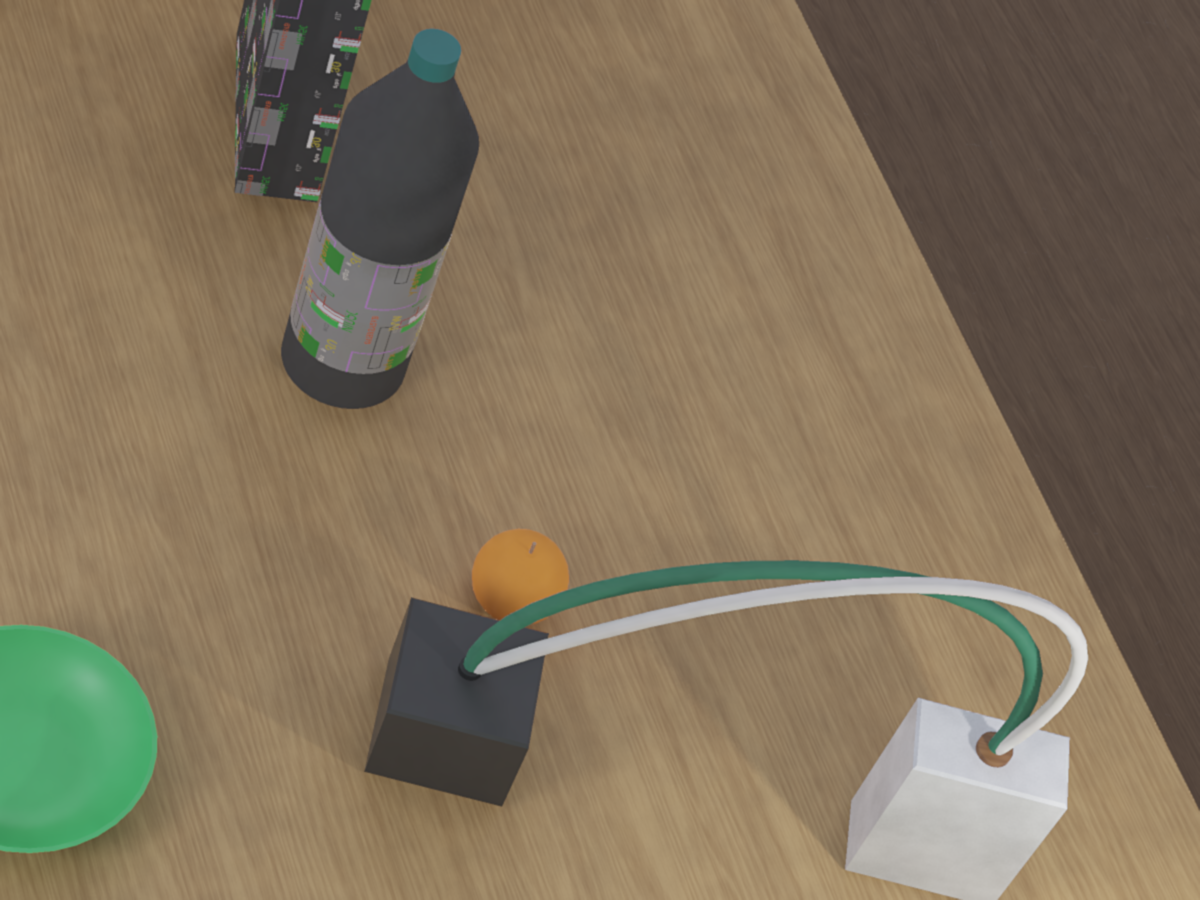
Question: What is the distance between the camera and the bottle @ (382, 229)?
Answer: 1.82 m

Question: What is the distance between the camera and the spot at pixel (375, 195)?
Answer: 1.80 m

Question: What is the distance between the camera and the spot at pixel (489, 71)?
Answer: 2.20 m

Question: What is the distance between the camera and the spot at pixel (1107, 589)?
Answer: 3.17 m

